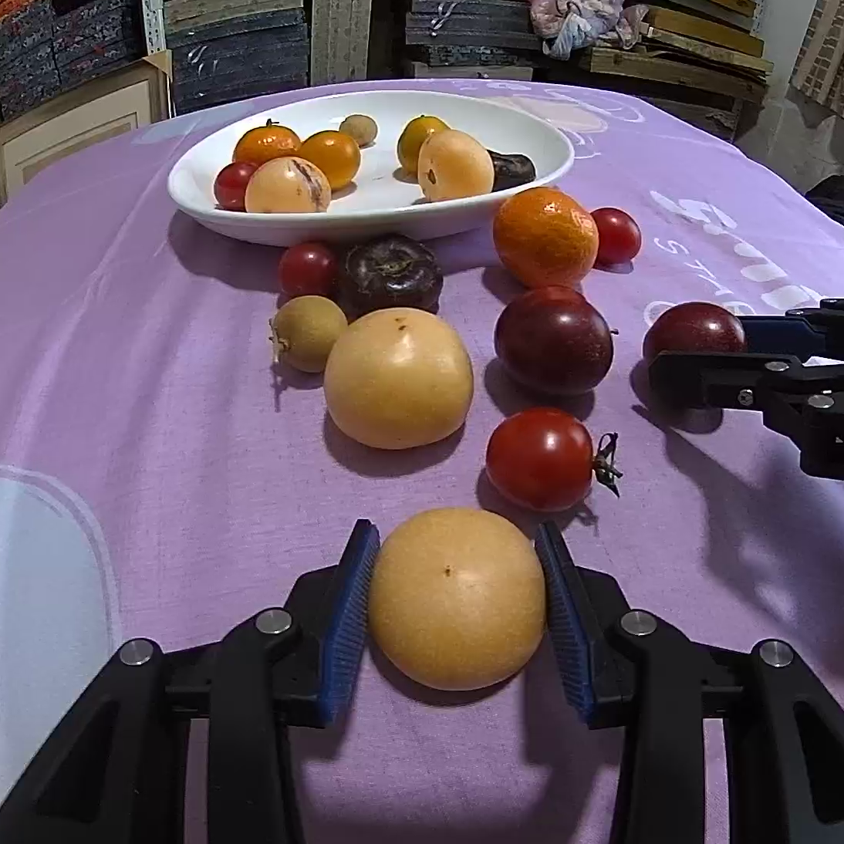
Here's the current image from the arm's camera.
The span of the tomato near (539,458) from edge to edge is 38 mm.
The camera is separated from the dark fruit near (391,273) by 181 mm.
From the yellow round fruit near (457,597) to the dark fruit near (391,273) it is 130 mm.
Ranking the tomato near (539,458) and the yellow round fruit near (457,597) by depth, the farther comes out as the tomato.
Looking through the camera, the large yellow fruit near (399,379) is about 129 mm away.
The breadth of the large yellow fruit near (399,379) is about 45 mm.
